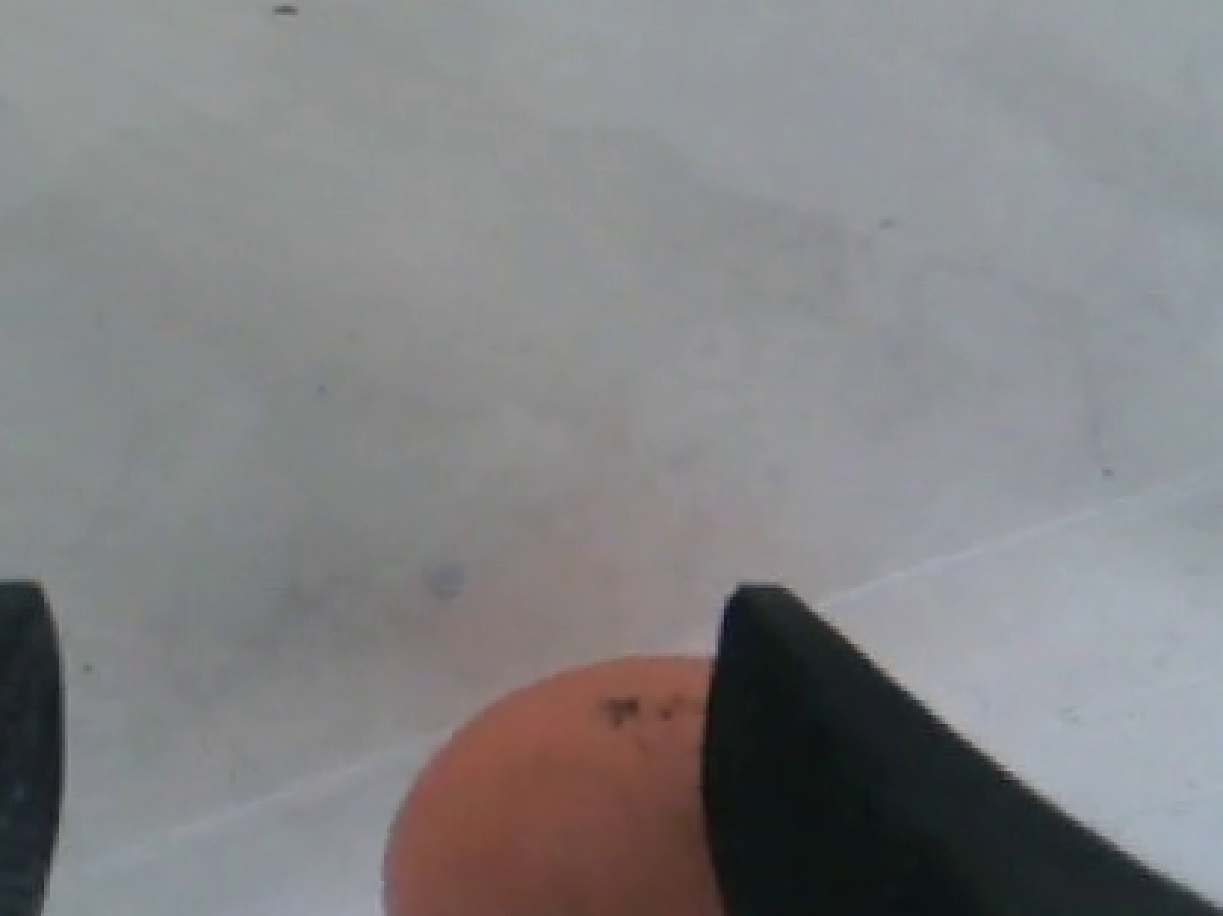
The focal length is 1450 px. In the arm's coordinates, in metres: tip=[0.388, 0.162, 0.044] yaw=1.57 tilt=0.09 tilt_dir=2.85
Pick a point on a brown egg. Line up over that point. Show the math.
Brown egg: pixel (553, 899)
Where the gripper would land: (380, 483)
Error right in the image: about 0.013 m
Error up in the image: about -0.017 m
Image right, in the arm's axes = (cos(yaw), sin(yaw)) = (cos(1.57), sin(1.57)) = (0.001, 1.000)
Image up, in the arm's axes = (-sin(yaw), cos(yaw)) = (-1.000, 0.001)
Move = error right * image right + error up * image up = 0.013 * (0.001, 1.000) + (-0.017) * (-1.000, 0.001) = (0.017, 0.013) m
Target = tip + move = (0.388, 0.162) + (0.017, 0.013) = (0.405, 0.175) m
Distance to move = sqrt(0.017^2 + 0.013^2) = 0.021 m
Lined up before the move (within 0.02 m)? 0.021 >= 0.02, so no
